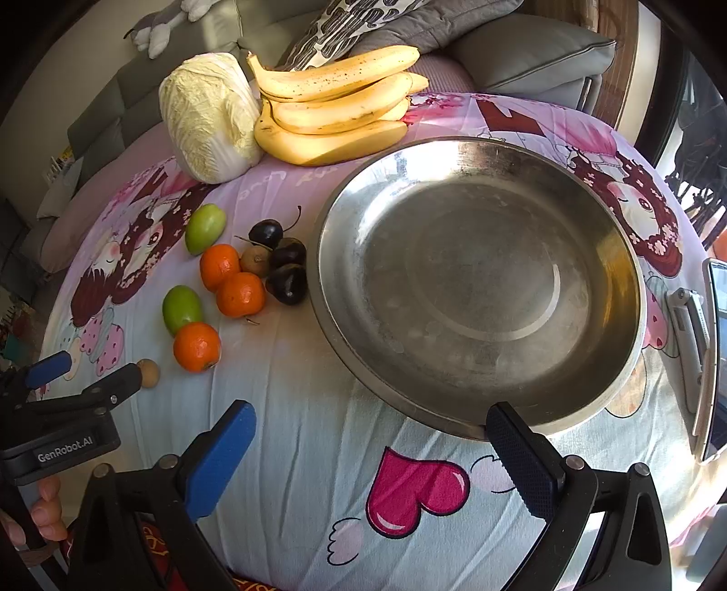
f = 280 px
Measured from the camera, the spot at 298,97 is 21.5cm away.
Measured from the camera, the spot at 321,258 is 16.8cm away.
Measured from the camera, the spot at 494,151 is 19.5cm away.
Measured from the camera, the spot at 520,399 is 13.9cm away.
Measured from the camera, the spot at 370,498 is 12.9cm away.
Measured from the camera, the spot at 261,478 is 14.2cm away.
